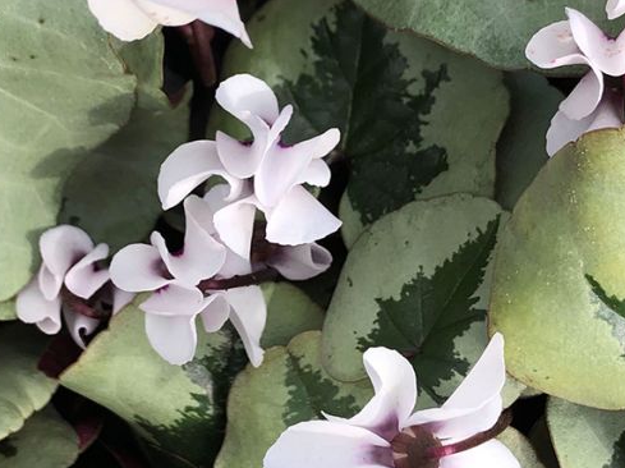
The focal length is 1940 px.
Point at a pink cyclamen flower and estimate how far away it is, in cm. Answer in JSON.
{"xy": [413, 457], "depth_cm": 17.4}
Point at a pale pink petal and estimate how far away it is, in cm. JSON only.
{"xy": [325, 459], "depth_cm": 17.3}
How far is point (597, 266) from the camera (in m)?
0.187
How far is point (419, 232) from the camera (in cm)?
20.0
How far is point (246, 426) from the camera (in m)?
0.204
